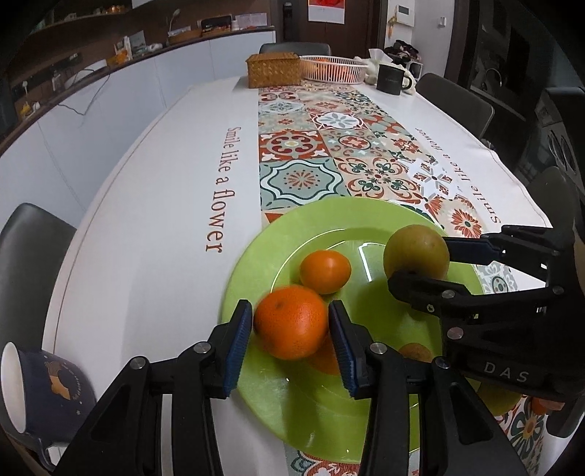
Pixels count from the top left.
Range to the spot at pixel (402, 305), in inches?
Roughly 6.3 inches.
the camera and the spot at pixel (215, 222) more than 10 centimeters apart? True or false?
True.
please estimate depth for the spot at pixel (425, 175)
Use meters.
Roughly 0.270 meters.
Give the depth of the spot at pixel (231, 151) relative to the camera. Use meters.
Roughly 0.306 meters.
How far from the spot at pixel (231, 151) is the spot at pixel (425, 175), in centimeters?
Roughly 28.9 centimeters.
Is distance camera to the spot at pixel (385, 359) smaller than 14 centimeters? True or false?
True.
